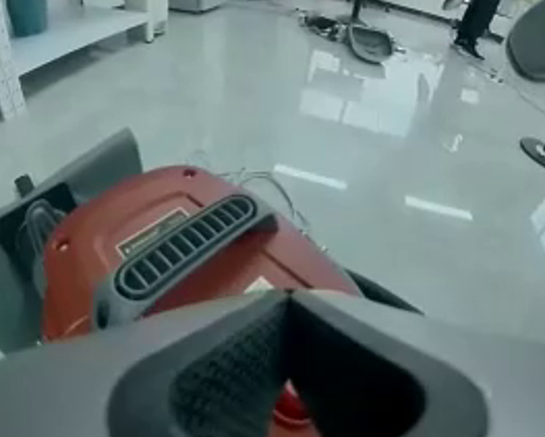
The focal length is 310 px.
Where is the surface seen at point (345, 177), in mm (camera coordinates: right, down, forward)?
(208, -115, 879)

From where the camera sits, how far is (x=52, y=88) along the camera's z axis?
102.9 centimetres

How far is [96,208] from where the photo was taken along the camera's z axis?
0.713 feet

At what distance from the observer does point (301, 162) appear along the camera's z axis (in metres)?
0.900

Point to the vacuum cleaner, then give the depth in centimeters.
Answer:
(148, 257), 17.1 centimeters

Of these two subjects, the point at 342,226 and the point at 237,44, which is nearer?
the point at 342,226

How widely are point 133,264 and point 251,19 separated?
93.70 inches

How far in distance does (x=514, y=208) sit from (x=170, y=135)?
1126 millimetres

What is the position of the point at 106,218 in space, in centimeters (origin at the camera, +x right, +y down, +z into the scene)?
(-11.6, 0.3, 21.0)

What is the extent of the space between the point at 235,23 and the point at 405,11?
3132mm

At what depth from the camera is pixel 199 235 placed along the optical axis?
189mm

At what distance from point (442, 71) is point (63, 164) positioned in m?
2.156

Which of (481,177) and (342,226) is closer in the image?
(342,226)

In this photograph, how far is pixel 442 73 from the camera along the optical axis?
5.677 ft

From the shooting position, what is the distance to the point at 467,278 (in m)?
0.677

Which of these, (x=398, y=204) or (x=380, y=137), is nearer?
(x=398, y=204)

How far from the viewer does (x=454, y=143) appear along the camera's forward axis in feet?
3.602

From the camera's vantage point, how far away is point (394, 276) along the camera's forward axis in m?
0.669
